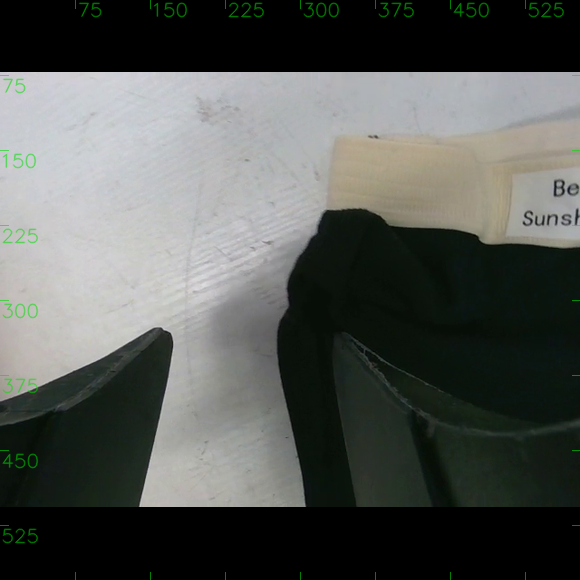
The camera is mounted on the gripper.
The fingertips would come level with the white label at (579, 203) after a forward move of 4.7 centimeters.
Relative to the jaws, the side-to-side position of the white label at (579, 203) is 13.2 centimeters right.
